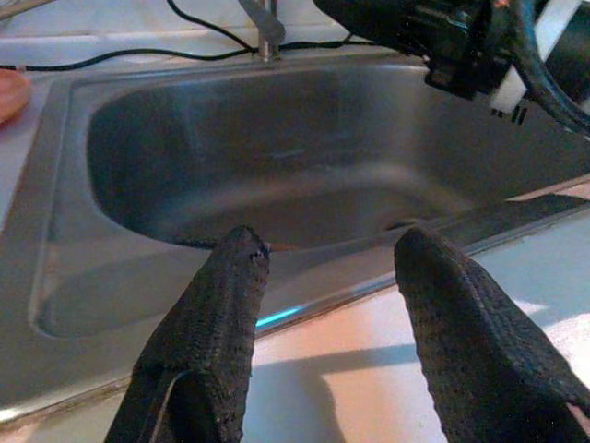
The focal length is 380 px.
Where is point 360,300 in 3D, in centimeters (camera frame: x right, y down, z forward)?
(2.3, 2.9, 13.8)

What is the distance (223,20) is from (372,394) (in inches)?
20.76

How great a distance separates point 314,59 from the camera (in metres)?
0.511

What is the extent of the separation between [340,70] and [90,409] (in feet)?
1.624

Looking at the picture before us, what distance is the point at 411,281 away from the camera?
0.094m

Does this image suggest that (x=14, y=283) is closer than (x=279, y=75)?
Yes

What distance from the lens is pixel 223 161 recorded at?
48.8cm

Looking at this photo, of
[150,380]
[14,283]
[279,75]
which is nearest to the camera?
[150,380]

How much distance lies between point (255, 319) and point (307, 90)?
45.4 centimetres

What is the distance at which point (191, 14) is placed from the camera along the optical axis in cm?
48.2

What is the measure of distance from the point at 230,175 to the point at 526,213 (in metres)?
0.382

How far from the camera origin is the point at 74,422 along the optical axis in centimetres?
9.9

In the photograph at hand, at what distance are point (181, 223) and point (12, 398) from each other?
365mm

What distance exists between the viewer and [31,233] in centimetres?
16.8

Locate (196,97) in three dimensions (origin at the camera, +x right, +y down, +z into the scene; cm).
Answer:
(-12.1, -14.8, 43.7)

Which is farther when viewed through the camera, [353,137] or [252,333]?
[353,137]

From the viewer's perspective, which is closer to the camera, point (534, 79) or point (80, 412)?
point (80, 412)

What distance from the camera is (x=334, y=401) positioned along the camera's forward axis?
4.29 inches

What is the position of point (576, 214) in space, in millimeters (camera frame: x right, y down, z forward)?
(146, -4, 193)

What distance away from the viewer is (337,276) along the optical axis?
0.147 m

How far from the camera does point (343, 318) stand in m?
0.132

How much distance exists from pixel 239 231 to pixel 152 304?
0.054m

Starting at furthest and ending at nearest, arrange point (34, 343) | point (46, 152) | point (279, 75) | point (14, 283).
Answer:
point (279, 75)
point (46, 152)
point (14, 283)
point (34, 343)
